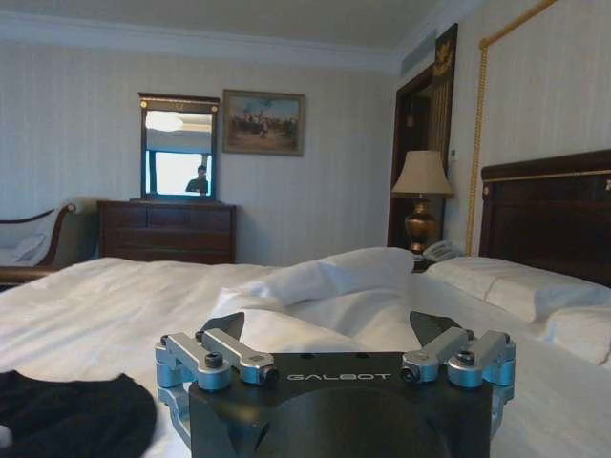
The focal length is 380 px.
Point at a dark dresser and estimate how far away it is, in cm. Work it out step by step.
Location: (138, 229)
Opposite edges: (100, 229), (235, 233)
Size in the image = √((235 - 100)² + (233 - 229)²) = 135 px
True size ≈ 112.3 cm
Depth = focal length × true size / size in the image = 380 × 112.3 / 135 = 316.1 cm
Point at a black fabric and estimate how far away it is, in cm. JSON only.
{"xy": [73, 419], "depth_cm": 51.6}
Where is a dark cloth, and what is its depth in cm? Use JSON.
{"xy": [198, 185], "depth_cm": 366.7}
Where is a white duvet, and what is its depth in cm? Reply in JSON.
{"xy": [90, 322], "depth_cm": 94.4}
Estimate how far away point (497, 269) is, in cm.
167.0
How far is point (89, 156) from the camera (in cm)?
353.5
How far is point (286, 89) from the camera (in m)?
3.712
